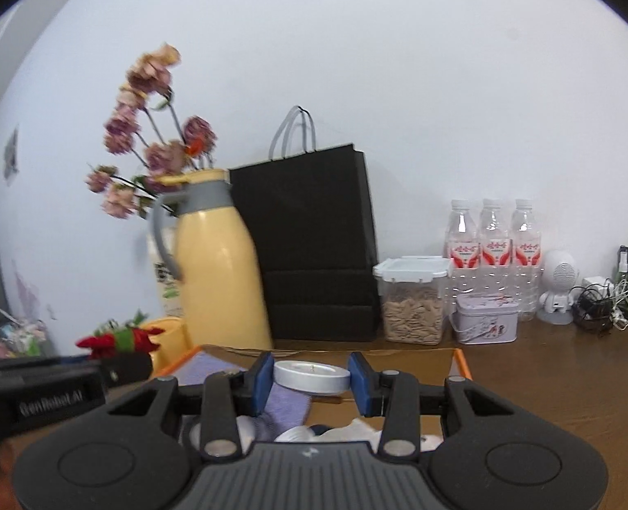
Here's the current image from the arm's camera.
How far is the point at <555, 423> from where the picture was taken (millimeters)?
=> The point at <555, 423> sits about 211 millimeters away.
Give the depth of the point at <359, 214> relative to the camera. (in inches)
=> The depth is 18.6 inches.
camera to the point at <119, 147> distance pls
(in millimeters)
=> The camera is 519 millimeters from the point at <119, 147>.
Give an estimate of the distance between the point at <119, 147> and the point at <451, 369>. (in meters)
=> Around 0.701 meters, point to point.
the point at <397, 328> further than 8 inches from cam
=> Yes.
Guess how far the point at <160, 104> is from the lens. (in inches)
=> It's 15.8 inches away.
